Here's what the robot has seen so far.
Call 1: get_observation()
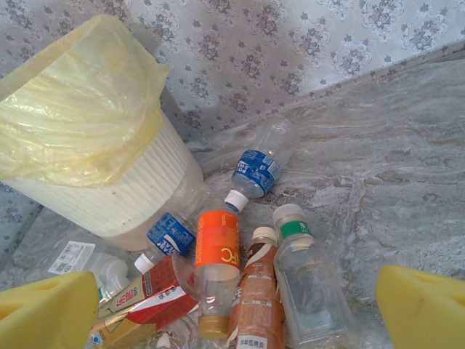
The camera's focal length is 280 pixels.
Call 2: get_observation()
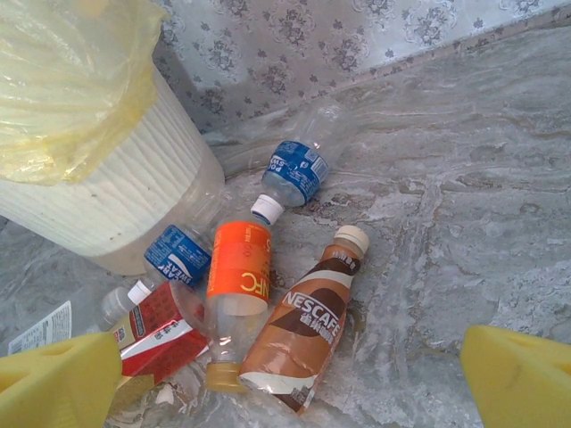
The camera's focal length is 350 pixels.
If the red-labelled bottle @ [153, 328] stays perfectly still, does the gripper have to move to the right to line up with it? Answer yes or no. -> No
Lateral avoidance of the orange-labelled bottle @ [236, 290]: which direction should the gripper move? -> Right
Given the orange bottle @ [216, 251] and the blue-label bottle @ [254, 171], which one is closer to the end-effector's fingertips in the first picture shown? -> The orange bottle
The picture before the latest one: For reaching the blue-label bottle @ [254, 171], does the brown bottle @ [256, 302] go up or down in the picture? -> Up
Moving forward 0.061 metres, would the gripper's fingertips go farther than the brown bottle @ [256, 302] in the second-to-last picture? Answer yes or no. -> No
